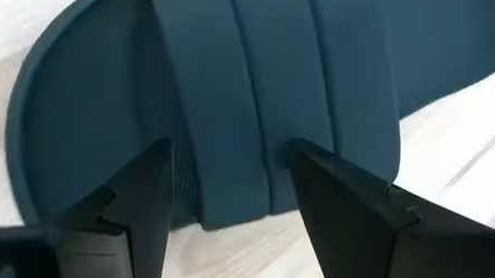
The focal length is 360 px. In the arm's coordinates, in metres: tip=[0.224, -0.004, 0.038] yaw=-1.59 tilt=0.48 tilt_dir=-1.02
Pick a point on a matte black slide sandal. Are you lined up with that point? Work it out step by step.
Matte black slide sandal: pixel (264, 96)
Going straight down, the gripper lands at: (230, 148)
Gap right in the image: about 0.010 m
Gap up in the image: about 0.016 m
Image right, in the arm's axes = (cos(yaw), sin(yaw)) = (cos(-1.59), sin(-1.59)) = (-0.019, -1.000)
Image up, in the arm's axes = (-sin(yaw), cos(yaw)) = (1.000, -0.019)
Move = gap right * image right + gap up * image up = 0.010 * (-0.019, -1.000) + 0.016 * (1.000, -0.019) = (0.016, -0.010) m
New position = tip + move = (0.224, -0.004) + (0.016, -0.010) = (0.240, -0.014) m
Distance to move = sqrt(0.016^2 + (-0.010)^2) = 0.019 m
Lined up (within 0.02 m)? 0.019 < 0.02, so yes
